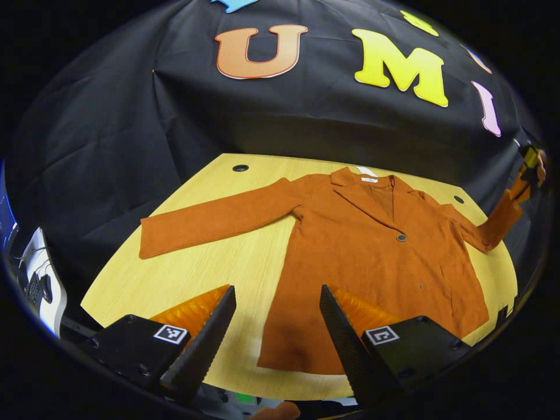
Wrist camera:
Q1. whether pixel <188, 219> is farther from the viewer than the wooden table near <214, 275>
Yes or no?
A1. Yes

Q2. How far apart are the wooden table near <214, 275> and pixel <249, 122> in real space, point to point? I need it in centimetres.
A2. Close to 55.7 cm.

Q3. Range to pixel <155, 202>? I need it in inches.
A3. About 27.0 in from the camera.

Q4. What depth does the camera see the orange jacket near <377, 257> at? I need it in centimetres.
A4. About 29.2 cm from the camera.

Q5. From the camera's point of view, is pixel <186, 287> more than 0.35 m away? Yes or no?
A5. No

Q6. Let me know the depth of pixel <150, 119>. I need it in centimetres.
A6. Around 51.6 cm.

